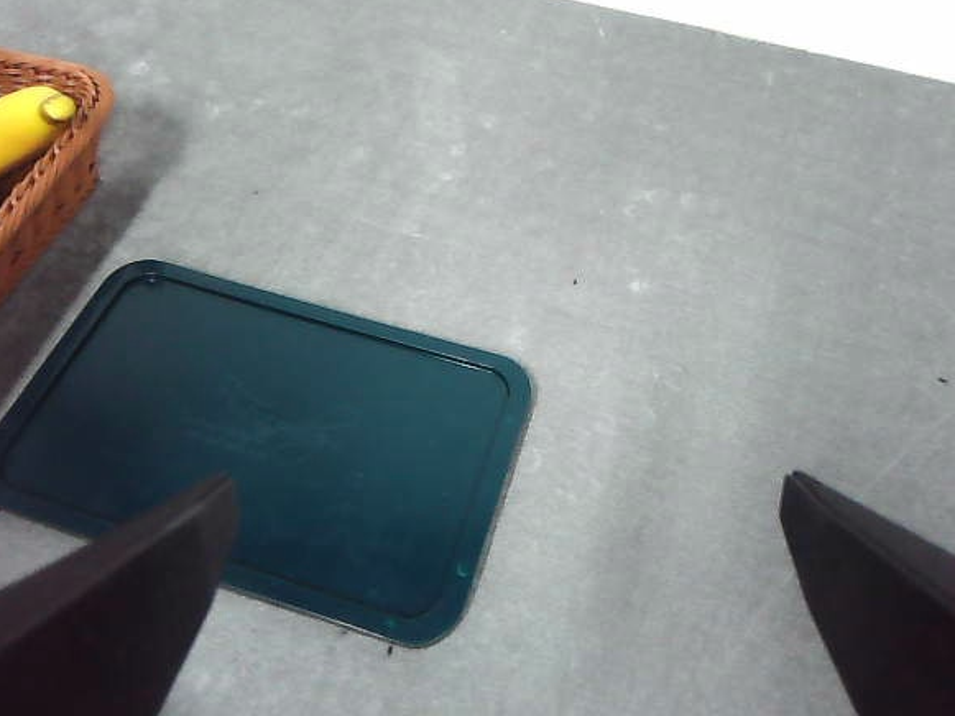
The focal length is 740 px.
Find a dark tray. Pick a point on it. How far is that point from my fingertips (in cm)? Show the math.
Where the fingertips would meet: at (514, 497), depth ≈ 12.3 cm
Dark tray: at (265, 437), depth ≈ 40.5 cm
Ahead = object depth - fingertip depth = 40.5 - 12.3 = 28.2 cm
Right of the fingertips ≈ -13.3 cm
Down from the fingertips ≈ 3.5 cm
Total distance = √(ahead² + right² + down²) = √(28.2² + (-13.3)² + 3.5²) = 31.4 cm
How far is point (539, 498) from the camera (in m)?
0.397
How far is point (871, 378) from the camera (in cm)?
44.7
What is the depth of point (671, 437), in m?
0.420
